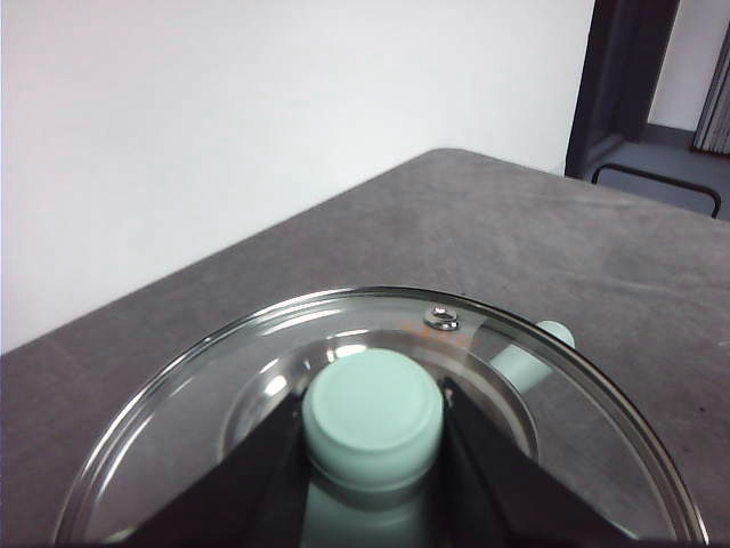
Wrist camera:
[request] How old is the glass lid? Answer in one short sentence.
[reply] I can't tell the lid's age from a photo.
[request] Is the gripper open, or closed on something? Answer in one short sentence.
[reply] It looks closed around the mint-green knob.
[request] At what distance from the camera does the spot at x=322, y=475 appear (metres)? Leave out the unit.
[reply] 0.106
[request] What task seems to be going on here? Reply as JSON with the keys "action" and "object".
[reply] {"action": "lifting or placing", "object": "glass lid"}
